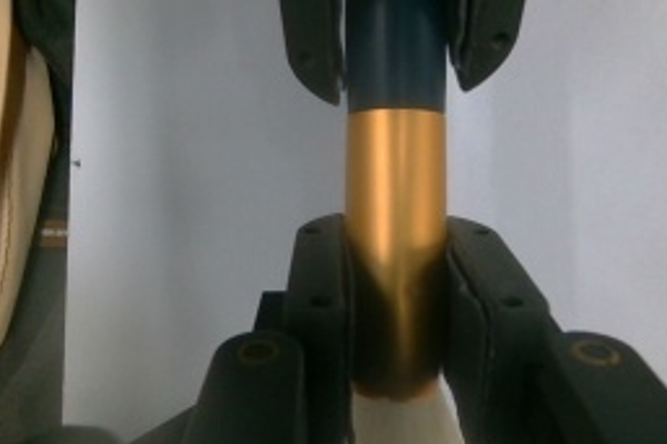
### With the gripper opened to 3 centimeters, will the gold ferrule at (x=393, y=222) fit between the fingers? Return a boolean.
true

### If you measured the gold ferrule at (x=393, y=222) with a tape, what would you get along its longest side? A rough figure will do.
It measures roughly 4 centimeters.

